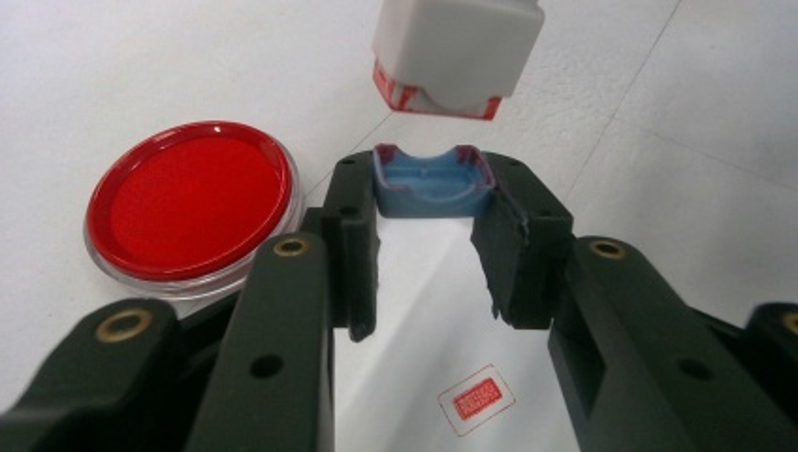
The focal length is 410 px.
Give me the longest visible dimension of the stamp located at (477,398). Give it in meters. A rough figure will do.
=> 0.02 meters
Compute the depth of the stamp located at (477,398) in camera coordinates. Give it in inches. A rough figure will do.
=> 5 inches
